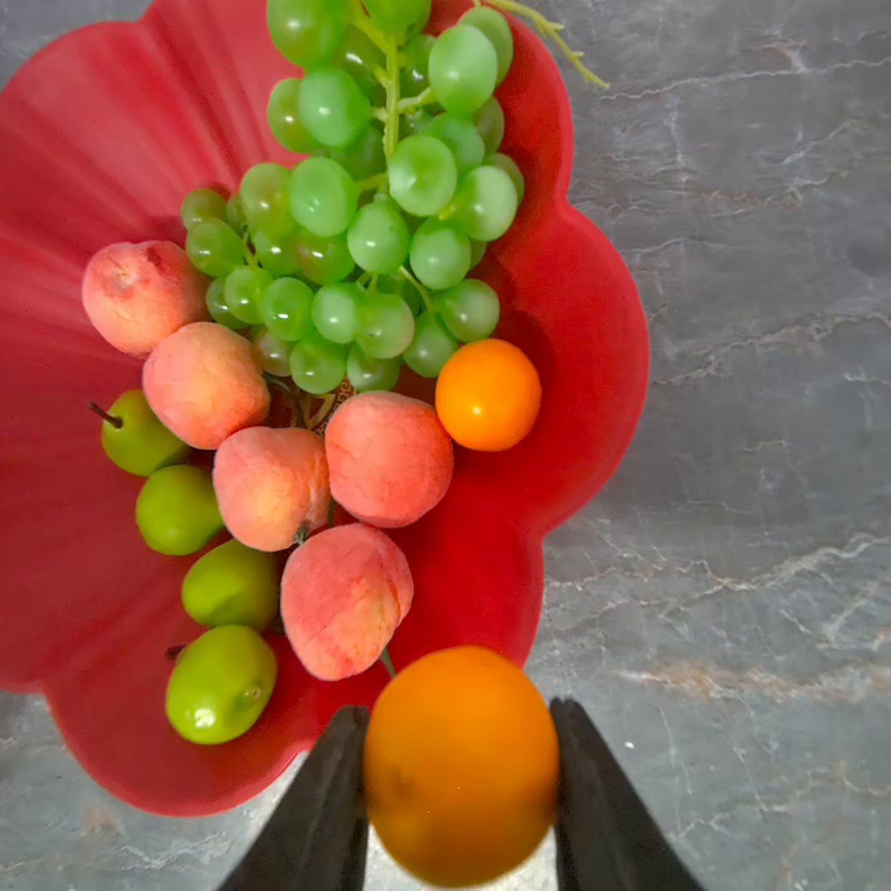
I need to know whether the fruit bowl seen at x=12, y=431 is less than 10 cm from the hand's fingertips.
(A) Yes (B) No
(B)
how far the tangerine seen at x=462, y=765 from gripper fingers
2.2 cm
